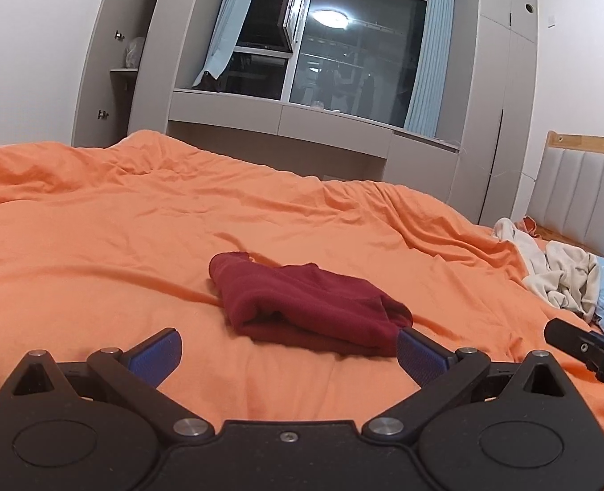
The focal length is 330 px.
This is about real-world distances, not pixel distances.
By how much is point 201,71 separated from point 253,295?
220.8 centimetres

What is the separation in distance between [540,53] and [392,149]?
1541 mm

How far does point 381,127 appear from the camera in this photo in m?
1.920

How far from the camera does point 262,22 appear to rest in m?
2.264

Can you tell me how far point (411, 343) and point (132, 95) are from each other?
2.699m

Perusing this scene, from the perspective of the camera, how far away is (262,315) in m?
0.305

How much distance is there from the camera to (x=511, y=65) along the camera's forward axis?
1.770 m

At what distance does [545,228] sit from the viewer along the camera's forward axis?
1.372m

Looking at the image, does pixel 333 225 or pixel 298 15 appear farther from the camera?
pixel 298 15

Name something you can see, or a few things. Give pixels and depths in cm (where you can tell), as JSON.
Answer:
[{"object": "small dark red garment", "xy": [308, 307], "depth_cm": 31.6}, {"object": "orange bedcover", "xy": [85, 255]}, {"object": "padded headboard", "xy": [588, 198]}]

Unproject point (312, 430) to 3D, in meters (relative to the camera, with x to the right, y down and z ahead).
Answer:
(0.002, 0.037, 0.059)

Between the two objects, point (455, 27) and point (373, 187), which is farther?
point (455, 27)

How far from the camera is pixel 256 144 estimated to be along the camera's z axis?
6.794 ft

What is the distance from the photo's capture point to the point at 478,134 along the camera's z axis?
75.74 inches

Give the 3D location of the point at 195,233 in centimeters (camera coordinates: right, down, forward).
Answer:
(-22.7, -2.6, 68.9)

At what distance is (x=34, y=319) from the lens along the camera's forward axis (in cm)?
17.7

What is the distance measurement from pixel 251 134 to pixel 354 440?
214.5cm

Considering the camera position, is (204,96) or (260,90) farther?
(260,90)
